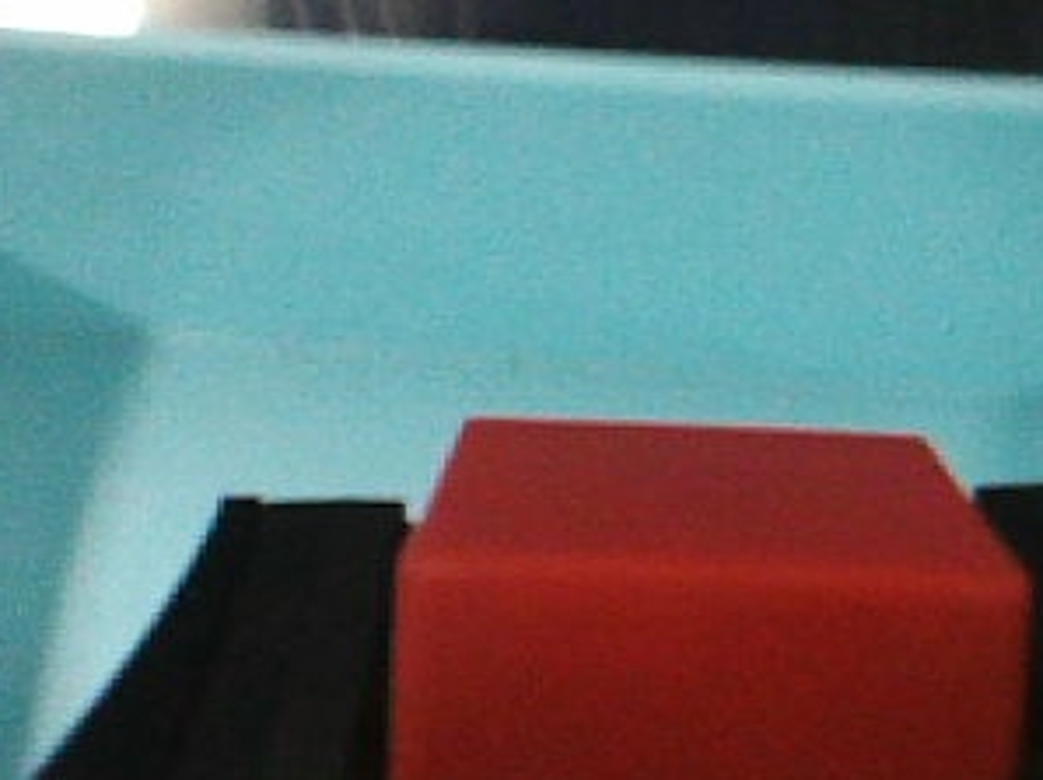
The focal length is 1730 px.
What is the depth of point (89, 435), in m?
0.317
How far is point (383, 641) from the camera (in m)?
0.094
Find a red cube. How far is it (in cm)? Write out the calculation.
Pixel: (708, 666)
Edges: (395, 725), (1018, 746)
Apparent size = √((1018 − 395)² + (746 − 725)²) = 623 px
True size ≈ 3.2 cm
Distance from the camera = focal length × true size / apparent size = 1730 × 3.2 / 623 = 8.9 cm
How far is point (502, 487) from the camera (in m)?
0.100
